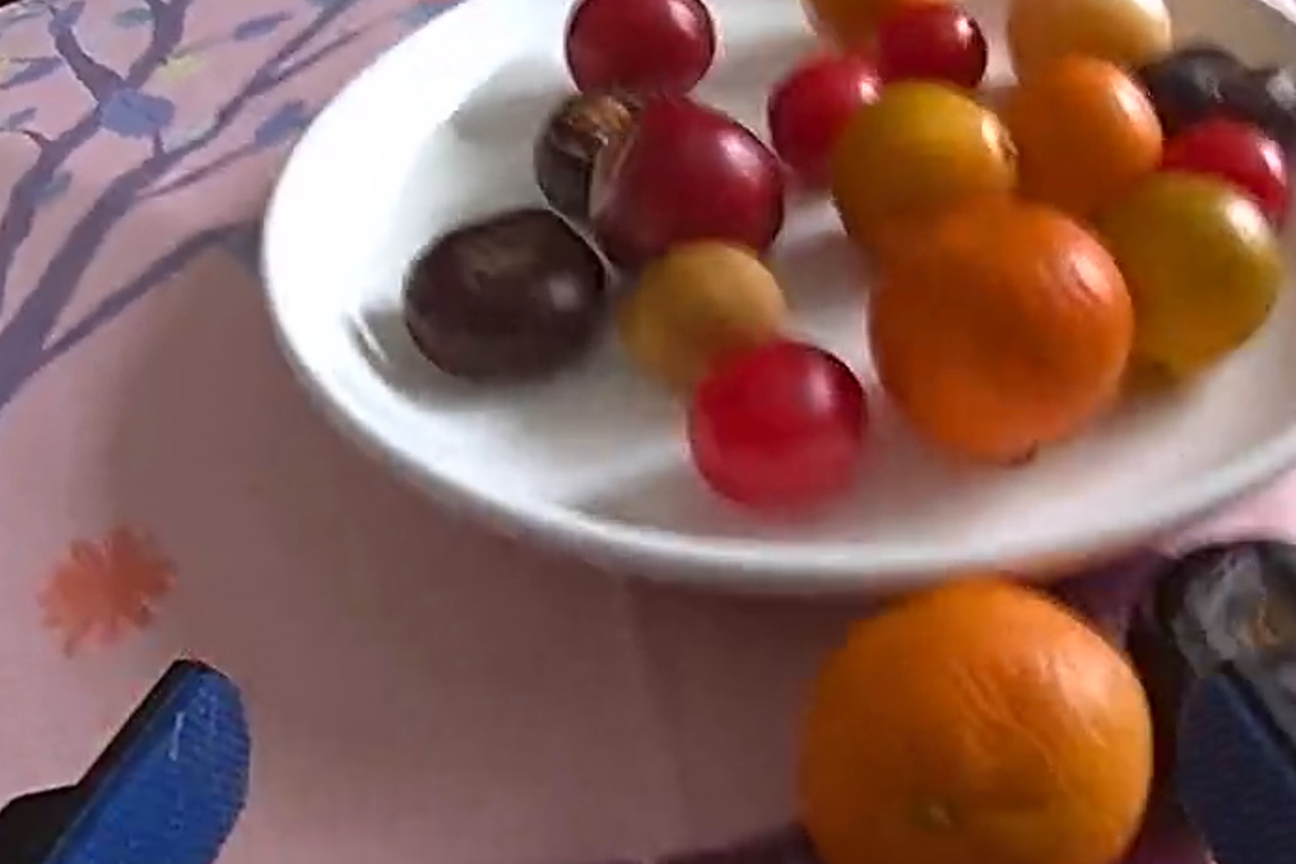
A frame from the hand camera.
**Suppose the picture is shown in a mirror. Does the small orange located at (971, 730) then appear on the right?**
no

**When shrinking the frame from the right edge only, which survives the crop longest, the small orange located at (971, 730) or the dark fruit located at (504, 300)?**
the dark fruit

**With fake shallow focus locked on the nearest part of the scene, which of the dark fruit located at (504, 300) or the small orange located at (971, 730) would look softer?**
the dark fruit

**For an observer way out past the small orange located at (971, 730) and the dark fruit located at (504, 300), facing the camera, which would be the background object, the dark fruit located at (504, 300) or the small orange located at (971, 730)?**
the small orange

